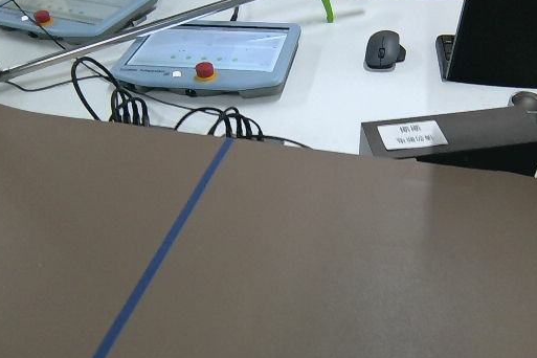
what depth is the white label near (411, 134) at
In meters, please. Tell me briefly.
From where the picture was taken, the white label near (411, 134) is about 0.607 meters away.
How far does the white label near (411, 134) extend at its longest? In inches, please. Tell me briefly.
Measured along its longest side, the white label near (411, 134) is about 3.1 inches.
